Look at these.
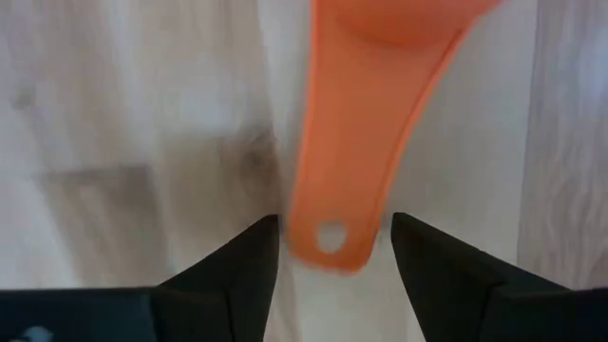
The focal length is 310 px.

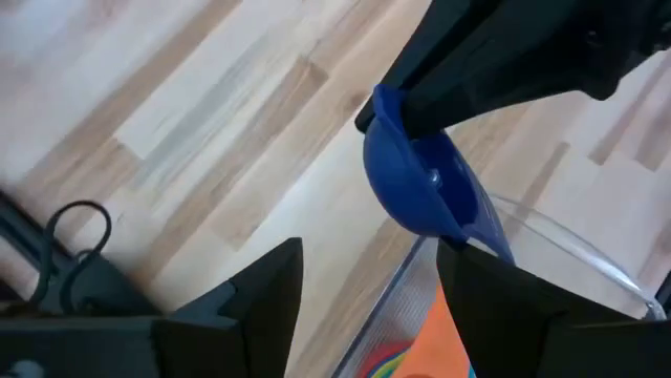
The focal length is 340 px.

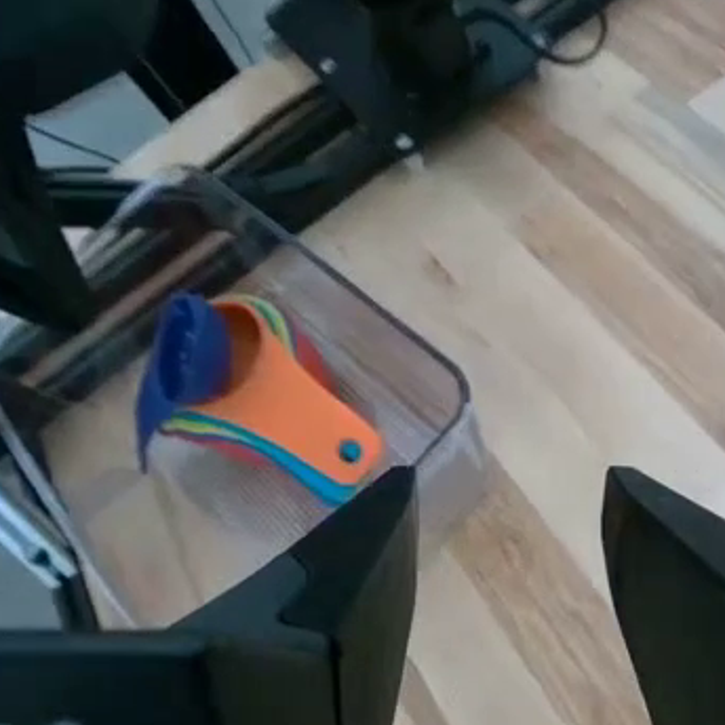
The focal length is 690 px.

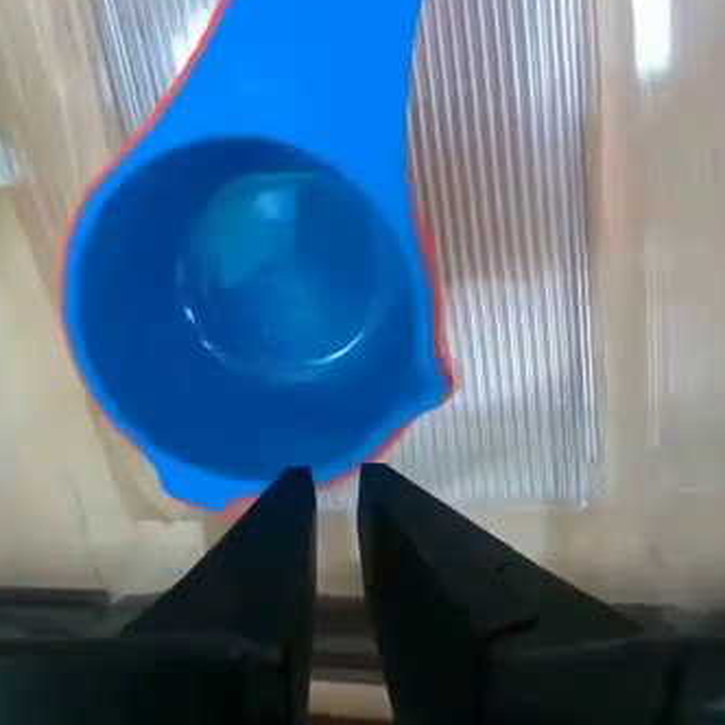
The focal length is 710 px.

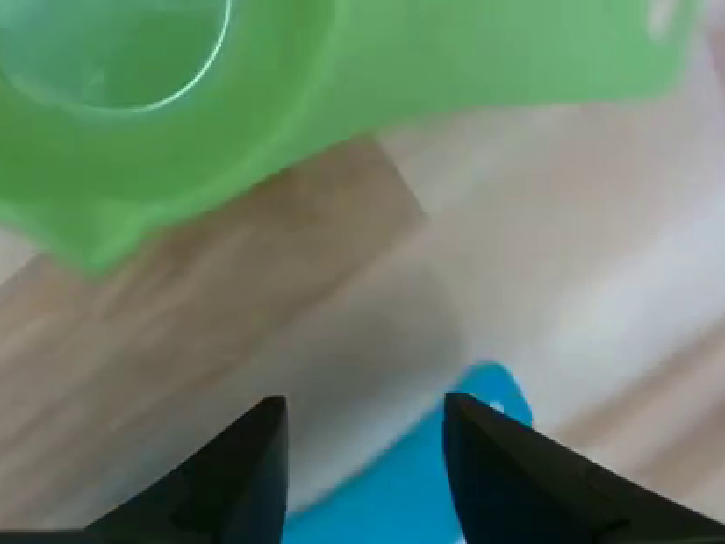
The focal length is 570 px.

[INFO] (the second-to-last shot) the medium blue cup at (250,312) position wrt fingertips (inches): 0.6 to the left, then 0.2 up, then 3.7 forward
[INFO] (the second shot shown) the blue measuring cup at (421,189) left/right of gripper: right
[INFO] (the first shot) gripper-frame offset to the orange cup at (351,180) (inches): 0.2 to the right, then 0.6 up, then 0.2 forward
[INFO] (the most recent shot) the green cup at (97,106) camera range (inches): 4.2
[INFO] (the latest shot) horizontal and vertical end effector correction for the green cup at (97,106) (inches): 2.0 to the left, then 2.3 up
